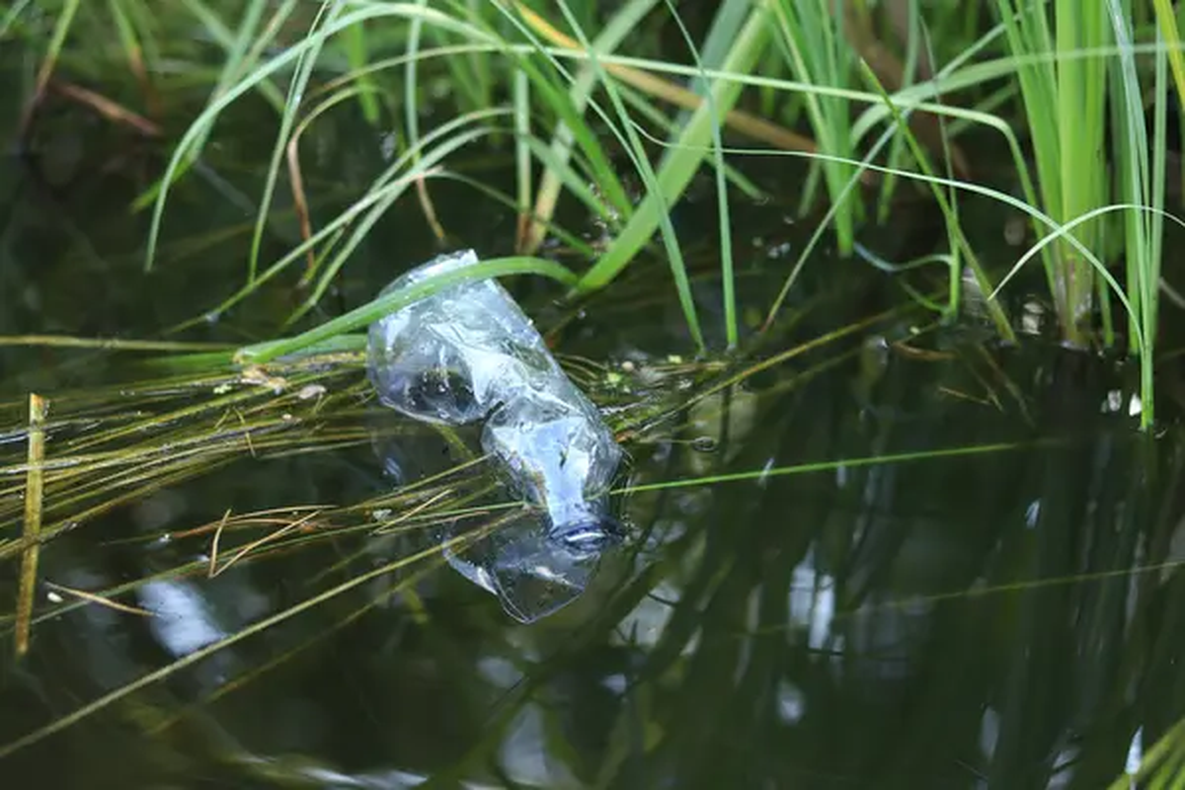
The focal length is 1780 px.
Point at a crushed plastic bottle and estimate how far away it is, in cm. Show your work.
Pixel: (518, 433)
Edge pixels: (423, 267), (581, 591)
Size in the image = sqrt((581 - 423)**2 + (591 - 267)**2) = 360 px
True size ~ 20.0 cm
Distance = focal length * true size / size in the image = 1780 * 20.0 / 360 = 98.9 cm
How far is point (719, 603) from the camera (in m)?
0.912
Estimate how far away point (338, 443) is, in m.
1.023
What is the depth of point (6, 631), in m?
0.880
